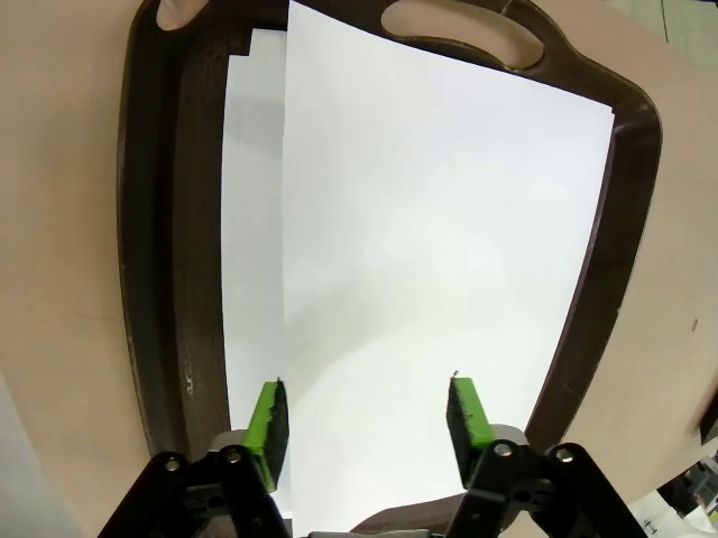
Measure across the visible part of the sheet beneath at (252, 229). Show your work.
True size ~ 2.8 cm
Edge pixels: (221, 229), (281, 229)
Size in pixels = 281 - 221 = 60 px
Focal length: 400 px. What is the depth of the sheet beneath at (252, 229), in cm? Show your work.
Depth = focal length * true size / size in pixels = 400 * 2.8 / 60 = 18.7 cm
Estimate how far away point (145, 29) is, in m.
0.124
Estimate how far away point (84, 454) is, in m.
0.206
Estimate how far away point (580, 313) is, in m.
0.259
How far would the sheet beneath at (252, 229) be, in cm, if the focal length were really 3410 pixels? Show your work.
Depth = focal length * true size / size in pixels = 3410 * 2.8 / 60 = 159.1 cm
